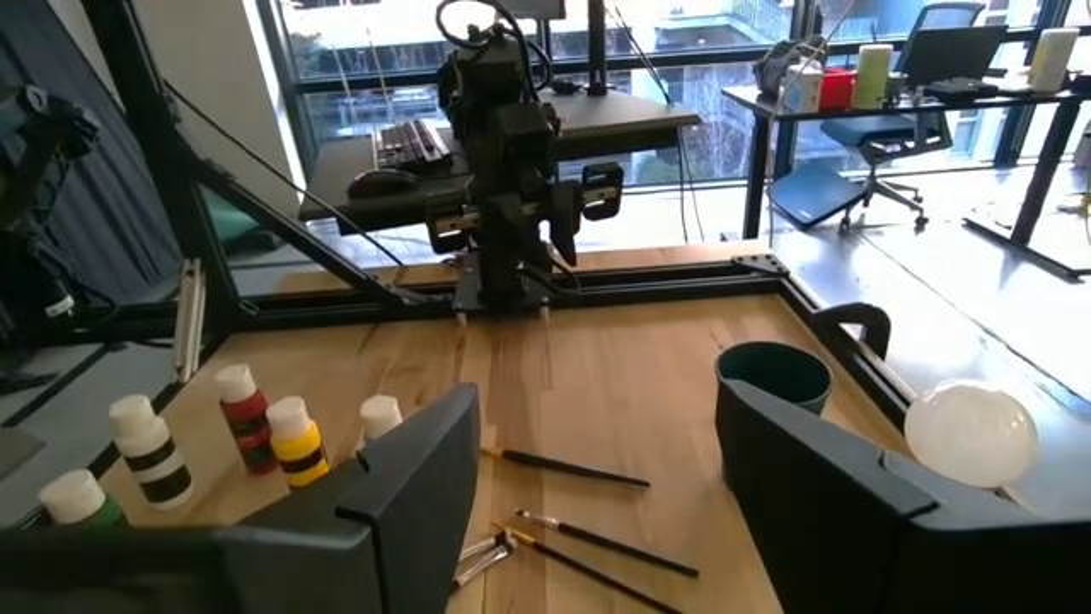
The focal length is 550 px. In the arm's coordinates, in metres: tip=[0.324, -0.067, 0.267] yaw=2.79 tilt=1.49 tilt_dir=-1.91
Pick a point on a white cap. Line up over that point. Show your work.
White cap: pixel (74, 497)
Where the gripper would land: below the picture
Gap right in the picture ≈ -0.328 m
Gap up in the picture ≈ 0.169 m
Picture right, in the arm's axes = (cos(yaw), sin(yaw)) = (cos(2.79), sin(2.79)) = (-0.939, 0.344)
Picture up, in the arm's axes = (-sin(yaw), cos(yaw)) = (-0.344, -0.939)
Move = gap right * picture right + gap up * picture up = -0.328 * (-0.939, 0.344) + 0.169 * (-0.344, -0.939) = (0.250, -0.272) m
New position = tip + move = (0.324, -0.067) + (0.250, -0.272) = (0.574, -0.339) m
Length of the move = sqrt(0.250^2 + (-0.272)^2) = 0.369 m
Lined up already (within 0.02 m)? 0.369 >= 0.02, so no
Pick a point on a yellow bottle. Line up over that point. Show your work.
Yellow bottle: pixel (297, 437)
Where the gripper would land: below the picture
Gap right in the picture ≈ -0.217 m
Gap up in the picture ≈ 0.238 m
Picture right, in the arm's axes = (cos(yaw), sin(yaw)) = (cos(2.79), sin(2.79)) = (-0.939, 0.344)
Picture up, in the arm's axes = (-sin(yaw), cos(yaw)) = (-0.344, -0.939)
Move = gap right * picture right + gap up * picture up = -0.217 * (-0.939, 0.344) + 0.238 * (-0.344, -0.939) = (0.122, -0.298) m
New position = tip + move = (0.324, -0.067) + (0.122, -0.298) = (0.446, -0.365) m
Length of the move = sqrt(0.122^2 + (-0.298)^2) = 0.322 m
Lined up already (within 0.02 m)? 0.322 >= 0.02, so no
